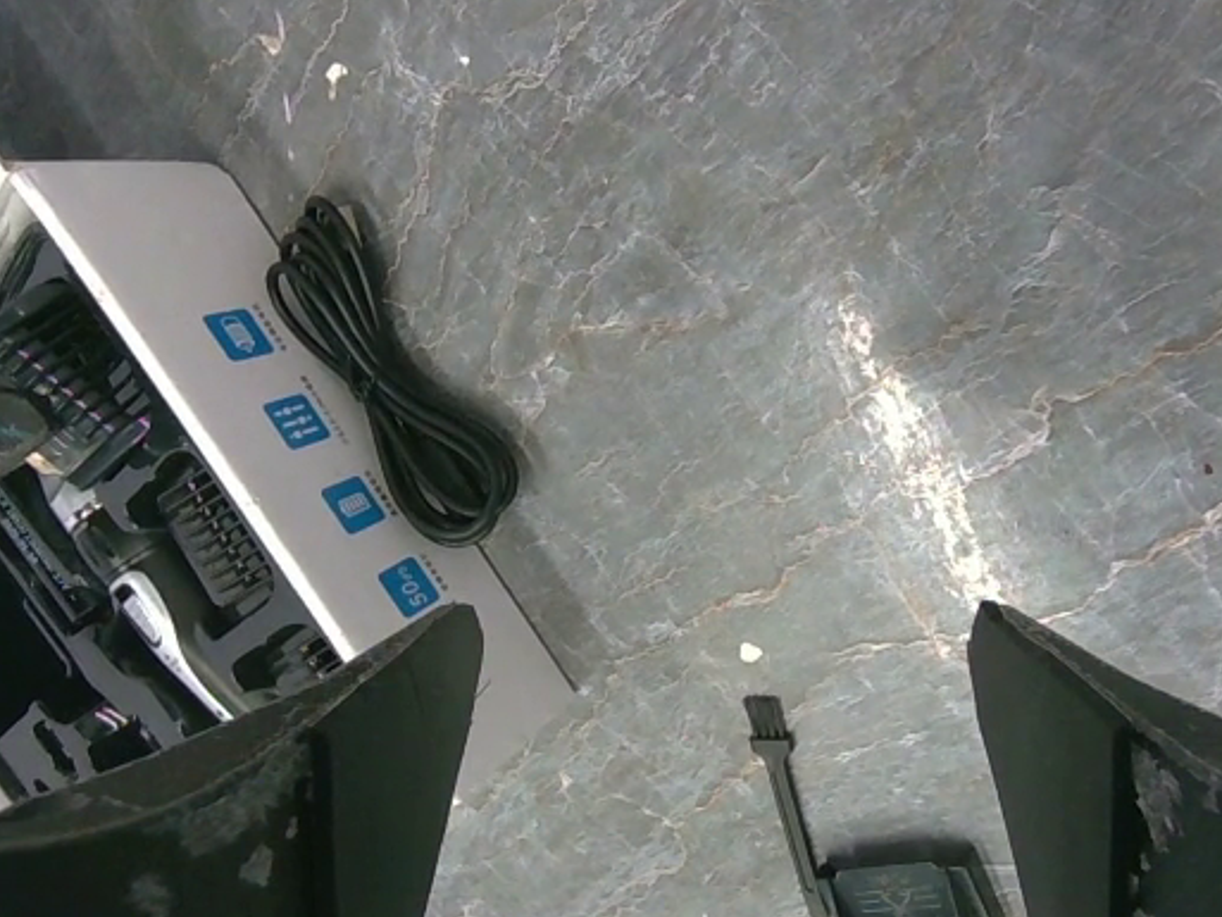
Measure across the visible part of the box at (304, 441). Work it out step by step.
Actual span: about 21.1 cm
Edges: (31, 163), (563, 706)
Apparent span = sqrt((563 - 31)^2 + (706 - 163)^2) = 760 px
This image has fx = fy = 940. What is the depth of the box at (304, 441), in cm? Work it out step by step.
Distance = focal length * actual span / apparent span = 940 * 21.1 / 760 = 26.1 cm
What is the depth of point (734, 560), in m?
0.26
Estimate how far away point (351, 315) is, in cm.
27.0
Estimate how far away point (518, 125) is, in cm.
24.4
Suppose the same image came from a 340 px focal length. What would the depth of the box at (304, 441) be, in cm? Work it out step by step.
Distance = focal length * actual span / apparent span = 340 * 21.1 / 760 = 9.4 cm
